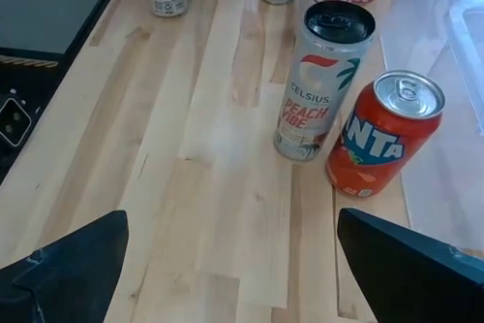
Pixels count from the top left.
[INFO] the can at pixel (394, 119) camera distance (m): 0.24
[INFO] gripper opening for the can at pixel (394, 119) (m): 0.06
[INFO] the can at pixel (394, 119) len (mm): 128
